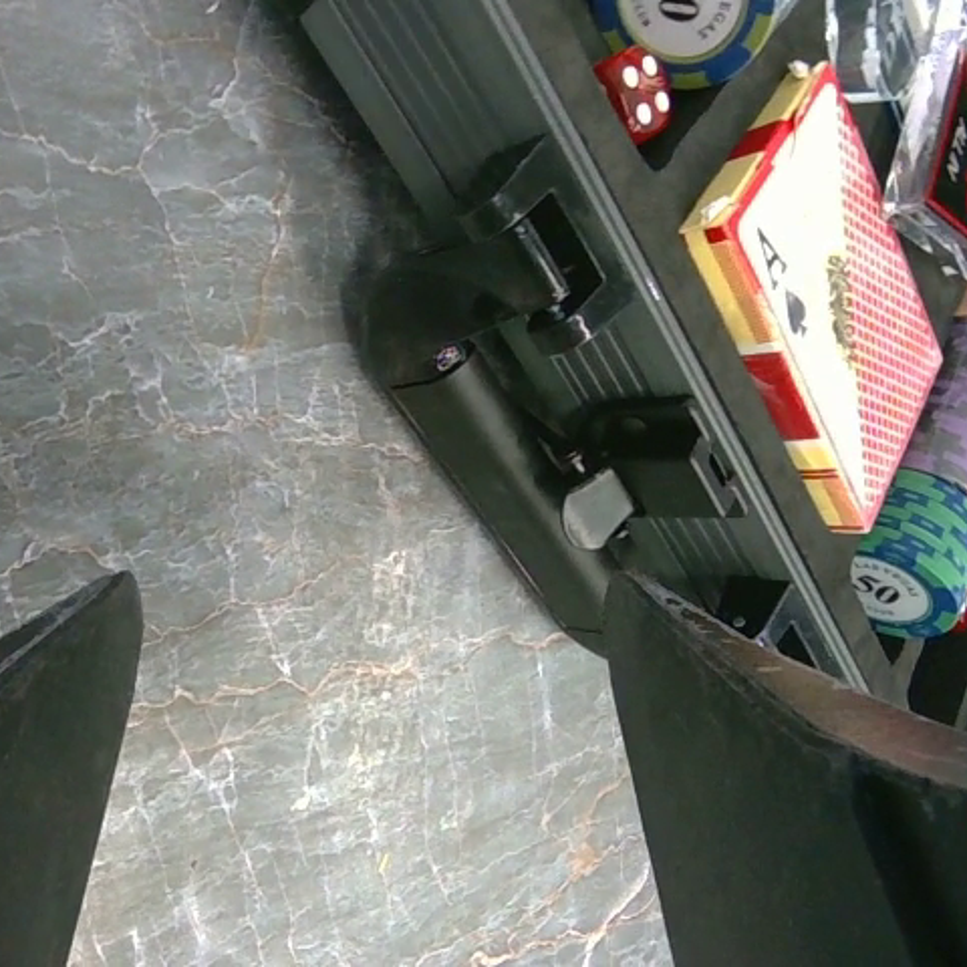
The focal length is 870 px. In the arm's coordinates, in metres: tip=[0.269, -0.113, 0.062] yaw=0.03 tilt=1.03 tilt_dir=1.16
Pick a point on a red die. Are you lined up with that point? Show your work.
Red die: pixel (633, 75)
Going straight down, the gripper lands at: (235, 572)
Gap right in the image ~ 0.057 m
Gap up in the image ~ 0.100 m
Image right, in the arm's axes = (cos(yaw), sin(yaw)) = (cos(0.03), sin(0.03)) = (1.000, 0.030)
Image up, in the arm's axes = (-sin(yaw), cos(yaw)) = (-0.030, 1.000)
Move = gap right * image right + gap up * image up = 0.057 * (1.000, 0.030) + 0.100 * (-0.030, 1.000) = (0.054, 0.102) m
Target = tip + move = (0.269, -0.113) + (0.054, 0.102) = (0.323, -0.011) m
Distance to move = sqrt(0.054**2 + 0.102**2) = 0.115 m
Lined up (within 0.02 m)? 0.115 >= 0.02, so no
